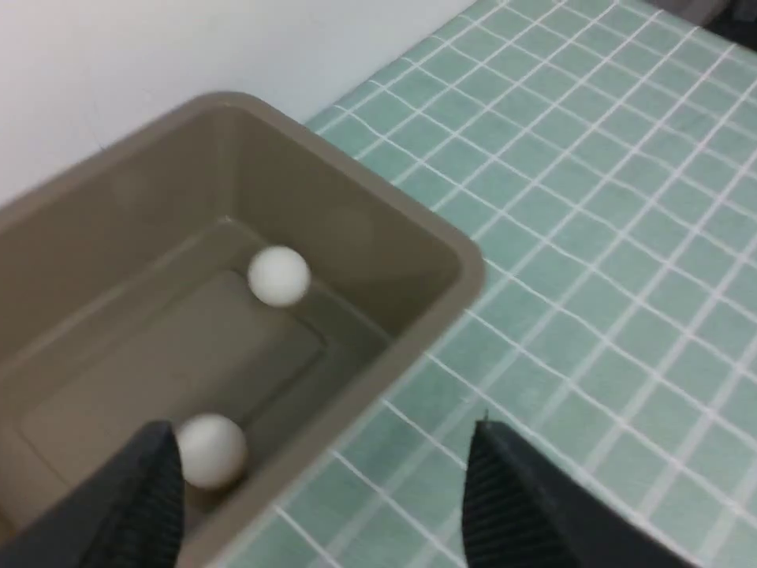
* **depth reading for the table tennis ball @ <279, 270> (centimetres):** 45.2
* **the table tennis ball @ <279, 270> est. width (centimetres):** 4.0
